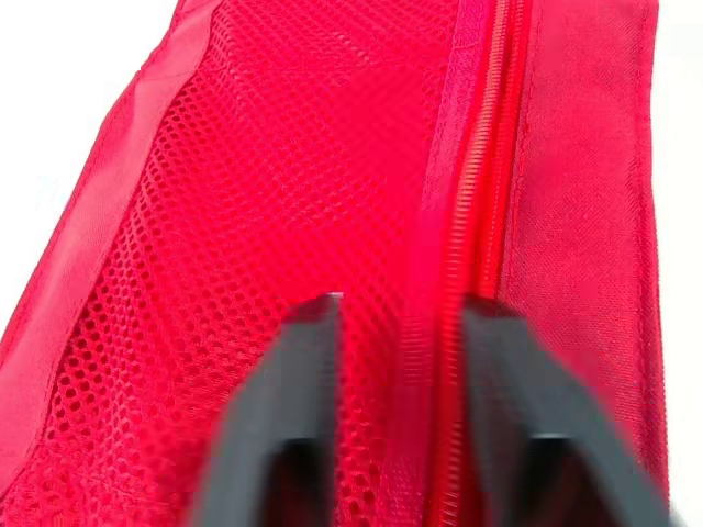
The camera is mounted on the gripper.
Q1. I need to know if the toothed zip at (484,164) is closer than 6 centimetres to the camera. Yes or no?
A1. No.

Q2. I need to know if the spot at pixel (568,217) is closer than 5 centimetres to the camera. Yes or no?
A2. No.

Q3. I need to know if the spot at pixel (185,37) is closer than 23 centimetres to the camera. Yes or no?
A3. Yes.

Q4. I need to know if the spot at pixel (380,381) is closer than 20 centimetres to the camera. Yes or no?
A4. Yes.

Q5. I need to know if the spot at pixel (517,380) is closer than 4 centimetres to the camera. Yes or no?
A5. No.

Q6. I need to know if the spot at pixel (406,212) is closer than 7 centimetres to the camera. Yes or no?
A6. No.

